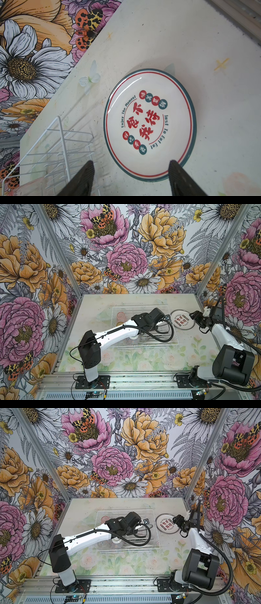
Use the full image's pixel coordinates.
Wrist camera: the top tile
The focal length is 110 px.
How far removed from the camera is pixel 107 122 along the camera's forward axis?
10.58 inches

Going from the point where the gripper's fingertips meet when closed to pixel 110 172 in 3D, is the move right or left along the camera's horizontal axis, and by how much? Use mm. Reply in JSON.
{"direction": "left", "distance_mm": 52}

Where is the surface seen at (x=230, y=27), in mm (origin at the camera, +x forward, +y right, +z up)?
(183, 163, 106)

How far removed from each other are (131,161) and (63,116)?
1.190 feet

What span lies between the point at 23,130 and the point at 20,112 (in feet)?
0.74

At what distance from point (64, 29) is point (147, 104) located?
360mm

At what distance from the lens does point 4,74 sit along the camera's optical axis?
39.9 centimetres

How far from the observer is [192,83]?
0.656 ft

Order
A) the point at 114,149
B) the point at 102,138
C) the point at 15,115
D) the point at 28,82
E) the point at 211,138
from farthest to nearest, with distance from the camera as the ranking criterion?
the point at 15,115, the point at 28,82, the point at 102,138, the point at 114,149, the point at 211,138

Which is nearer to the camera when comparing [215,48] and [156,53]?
[215,48]

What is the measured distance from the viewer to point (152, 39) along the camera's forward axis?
0.866ft

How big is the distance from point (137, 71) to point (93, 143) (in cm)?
23.8

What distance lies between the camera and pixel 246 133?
150 mm

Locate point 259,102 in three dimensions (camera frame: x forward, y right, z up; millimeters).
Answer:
(149, 177, -6)

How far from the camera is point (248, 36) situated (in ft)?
0.55

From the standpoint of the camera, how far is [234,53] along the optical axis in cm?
17.4

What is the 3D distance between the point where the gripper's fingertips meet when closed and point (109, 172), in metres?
0.23

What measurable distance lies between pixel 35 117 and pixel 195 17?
2.817 ft

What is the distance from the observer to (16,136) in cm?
73.3

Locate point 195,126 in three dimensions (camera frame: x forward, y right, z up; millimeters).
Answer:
(162, 97, -40)

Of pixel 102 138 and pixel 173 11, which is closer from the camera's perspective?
pixel 173 11

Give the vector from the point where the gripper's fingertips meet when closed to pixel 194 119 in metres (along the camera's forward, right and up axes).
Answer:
(0.072, 0.098, 0.025)

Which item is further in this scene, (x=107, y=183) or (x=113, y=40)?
(x=113, y=40)

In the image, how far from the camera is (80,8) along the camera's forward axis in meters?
0.34

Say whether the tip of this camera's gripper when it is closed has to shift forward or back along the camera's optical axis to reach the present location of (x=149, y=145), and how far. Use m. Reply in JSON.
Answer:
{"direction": "forward", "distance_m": 0.121}

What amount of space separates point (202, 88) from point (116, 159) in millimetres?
212

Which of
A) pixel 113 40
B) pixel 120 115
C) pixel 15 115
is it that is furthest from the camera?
pixel 15 115
